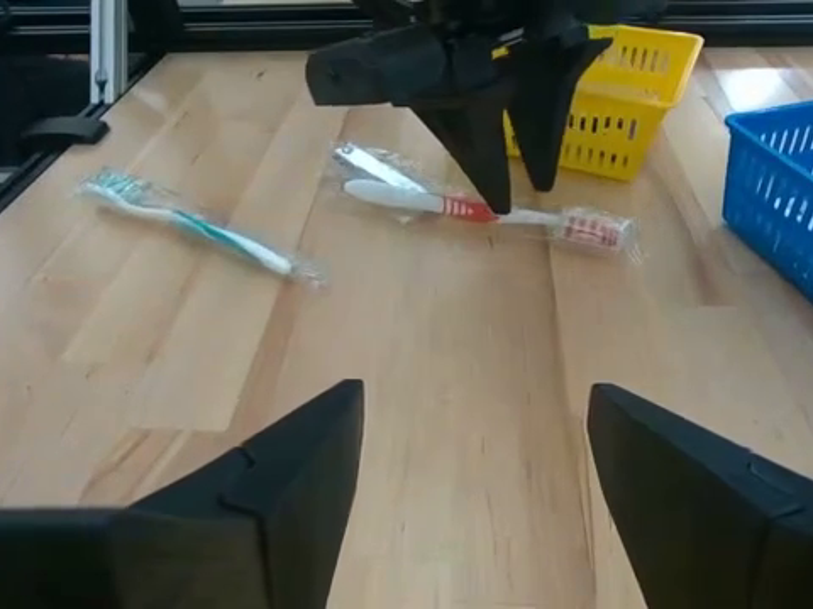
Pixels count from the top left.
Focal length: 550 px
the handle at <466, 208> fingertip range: 8 in
